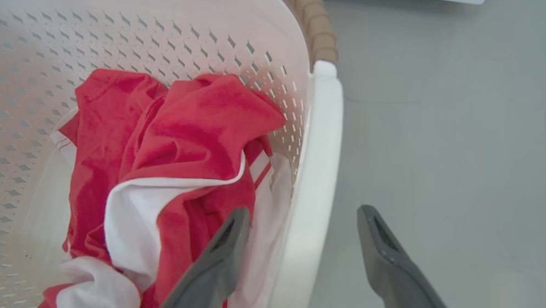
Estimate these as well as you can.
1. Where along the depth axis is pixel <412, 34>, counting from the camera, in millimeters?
295 mm
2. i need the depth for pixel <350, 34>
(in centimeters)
30.5 cm
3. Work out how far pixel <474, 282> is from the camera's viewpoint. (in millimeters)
198 mm
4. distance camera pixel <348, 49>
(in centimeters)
29.8 cm
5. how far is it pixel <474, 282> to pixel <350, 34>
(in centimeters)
27.4 cm
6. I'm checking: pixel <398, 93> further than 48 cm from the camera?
no
